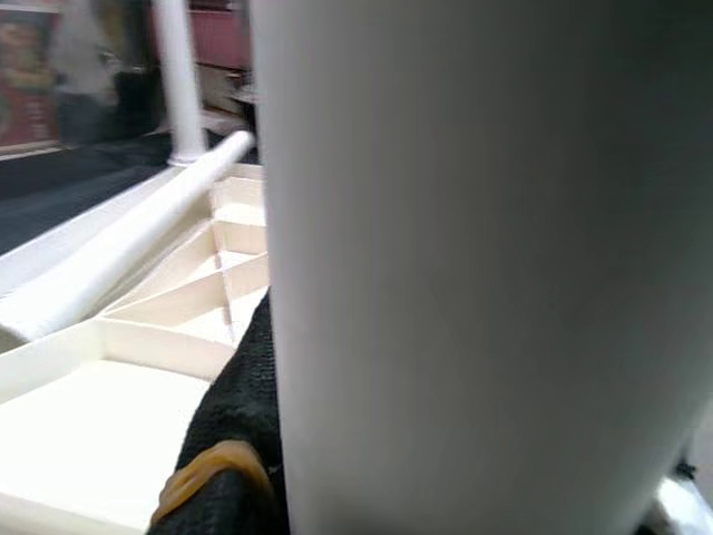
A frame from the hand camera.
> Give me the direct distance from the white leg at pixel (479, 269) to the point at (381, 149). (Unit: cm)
1.6 cm
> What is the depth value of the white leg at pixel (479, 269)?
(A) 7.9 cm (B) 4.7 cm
(B) 4.7 cm
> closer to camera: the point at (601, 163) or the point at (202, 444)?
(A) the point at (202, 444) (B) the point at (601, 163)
(B) the point at (601, 163)
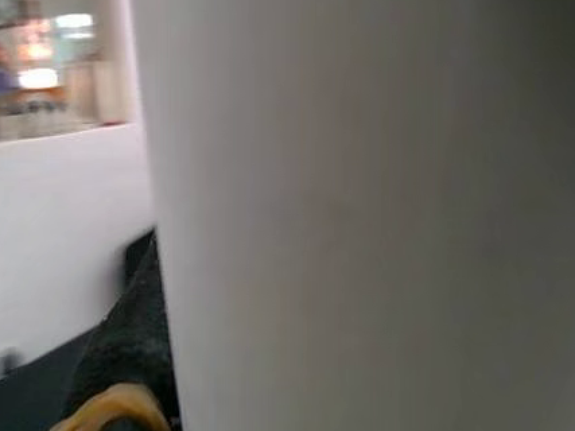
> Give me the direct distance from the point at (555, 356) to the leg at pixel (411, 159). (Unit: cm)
2.7 cm
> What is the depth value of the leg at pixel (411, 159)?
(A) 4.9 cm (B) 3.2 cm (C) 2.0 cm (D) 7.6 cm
(A) 4.9 cm
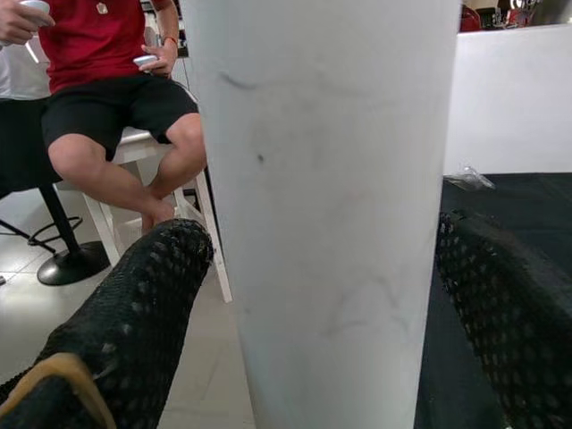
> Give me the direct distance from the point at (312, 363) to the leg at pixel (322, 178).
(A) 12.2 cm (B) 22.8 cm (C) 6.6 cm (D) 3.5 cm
(D) 3.5 cm
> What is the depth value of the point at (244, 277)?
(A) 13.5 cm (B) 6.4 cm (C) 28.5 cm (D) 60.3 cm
(B) 6.4 cm
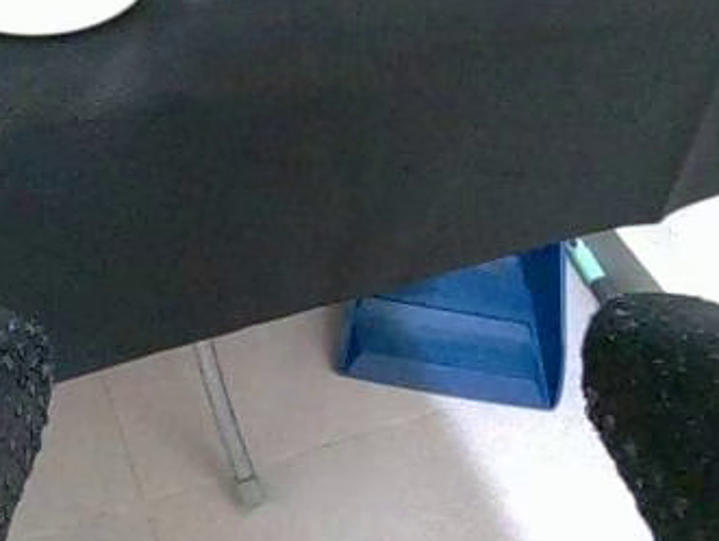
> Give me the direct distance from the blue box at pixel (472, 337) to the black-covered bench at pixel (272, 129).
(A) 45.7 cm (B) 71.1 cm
(B) 71.1 cm
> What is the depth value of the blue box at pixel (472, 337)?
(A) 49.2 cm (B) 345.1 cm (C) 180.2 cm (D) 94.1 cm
(D) 94.1 cm
